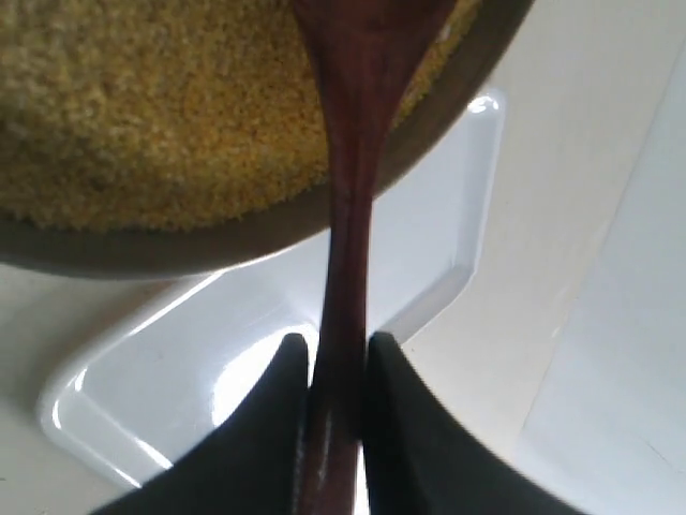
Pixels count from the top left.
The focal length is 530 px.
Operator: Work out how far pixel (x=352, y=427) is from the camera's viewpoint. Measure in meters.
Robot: 0.103
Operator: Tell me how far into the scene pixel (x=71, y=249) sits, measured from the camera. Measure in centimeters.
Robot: 9.6
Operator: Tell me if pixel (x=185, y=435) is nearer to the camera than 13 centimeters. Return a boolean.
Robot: false
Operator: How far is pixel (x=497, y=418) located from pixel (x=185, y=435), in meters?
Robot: 0.758
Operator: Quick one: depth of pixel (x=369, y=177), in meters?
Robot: 0.103
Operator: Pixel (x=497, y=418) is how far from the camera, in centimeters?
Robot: 91.5
